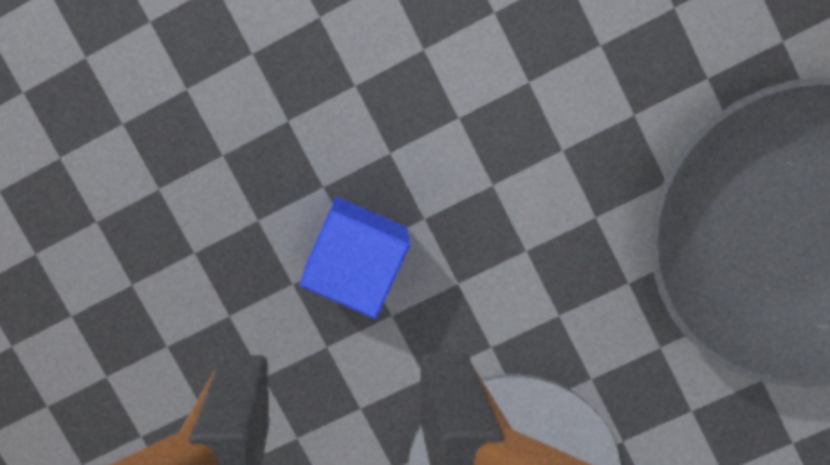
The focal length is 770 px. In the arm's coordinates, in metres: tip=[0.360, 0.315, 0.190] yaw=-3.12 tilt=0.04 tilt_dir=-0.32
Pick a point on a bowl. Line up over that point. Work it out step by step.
Bowl: pixel (787, 233)
Where the gripper would land: (360, 176)
Gap right in the picture ≈ 0.193 m
Gap up in the picture ≈ -0.028 m
Picture right, in the arm's axes = (cos(yaw), sin(yaw)) = (cos(-3.12), sin(-3.12)) = (-1.000, -0.022)
Picture up, in the arm's axes = (-sin(yaw), cos(yaw)) = (0.022, -1.000)
Move = gap right × picture right + gap up × picture up = 0.193 × (-1.000, -0.022) + (-0.028) × (0.022, -1.000) = (-0.194, 0.024) m
Goal = tip + move = (0.360, 0.315) + (-0.194, 0.024) = (0.166, 0.339) m
Distance to move = √((-0.194)² + 0.024²) = 0.195 m
Already lined up (within 0.02 m)? 0.195 ≥ 0.02, so no
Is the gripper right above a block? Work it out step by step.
Block: pixel (356, 258)
Where the gripper would land: (360, 176)
Gap right in the picture ≈ -0.002 m
Gap up in the picture ≈ -0.030 m
Picture right, in the arm's axes = (cos(yaw), sin(yaw)) = (cos(-3.12), sin(-3.12)) = (-1.000, -0.022)
Picture up, in the arm's axes = (-sin(yaw), cos(yaw)) = (0.022, -1.000)
Move = gap right × picture right + gap up × picture up = -0.002 × (-1.000, -0.022) + (-0.030) × (0.022, -1.000) = (0.001, 0.030) m
Goal = tip + move = (0.360, 0.315) + (0.001, 0.030) = (0.361, 0.345) m
Distance to move = √(0.001² + 0.030²) = 0.030 m
Lined up (within 0.02 m)? 0.030 ≥ 0.02, so no
